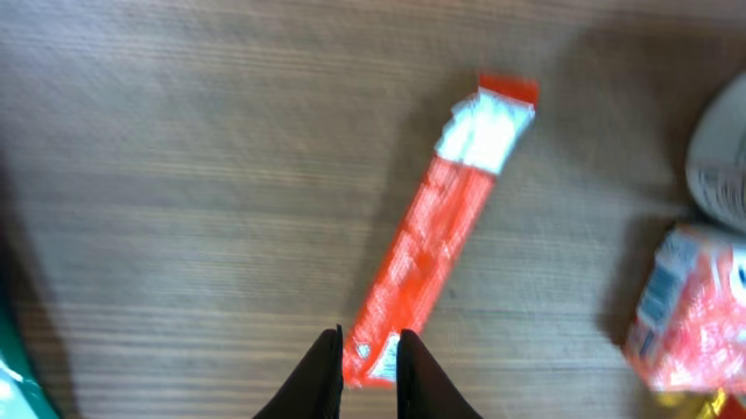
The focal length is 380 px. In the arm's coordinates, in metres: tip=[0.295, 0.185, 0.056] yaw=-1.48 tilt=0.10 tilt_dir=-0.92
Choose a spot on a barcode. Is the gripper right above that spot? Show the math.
Barcode: at (664, 284)
Spot straight below the gripper: (356, 232)
Error right in the image ≈ 0.134 m
Error up in the image ≈ -0.024 m
Image right, in the arm's axes = (cos(yaw), sin(yaw)) = (cos(-1.48), sin(-1.48)) = (0.091, -0.996)
Image up, in the arm's axes = (-sin(yaw), cos(yaw)) = (0.996, 0.091)
Move = error right × image right + error up × image up = 0.134 × (0.091, -0.996) + (-0.024) × (0.996, 0.091) = (-0.012, -0.136) m
New position = tip + move = (0.295, 0.185) + (-0.012, -0.136) = (0.283, 0.049) m
Distance to move = √((-0.012)² + (-0.136)²) = 0.137 m
Lined up (within 0.02 m)? 0.137 ≥ 0.02, so no
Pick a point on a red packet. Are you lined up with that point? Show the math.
Red packet: at (493, 115)
Spot straight below the gripper: (356, 232)
Error right in the image ≈ 0.048 m
Error up in the image ≈ 0.049 m
Image right, in the arm's axes = (cos(yaw), sin(yaw)) = (cos(-1.48), sin(-1.48)) = (0.091, -0.996)
Image up, in the arm's axes = (-sin(yaw), cos(yaw)) = (0.996, 0.091)
Move = error right × image right + error up × image up = 0.048 × (0.091, -0.996) + 0.049 × (0.996, 0.091) = (0.053, -0.043) m
New position = tip + move = (0.295, 0.185) + (0.053, -0.043) = (0.348, 0.142) m
Distance to move = √(0.053² + (-0.043)²) = 0.068 m
Lined up (within 0.02 m)? 0.068 ≥ 0.02, so no
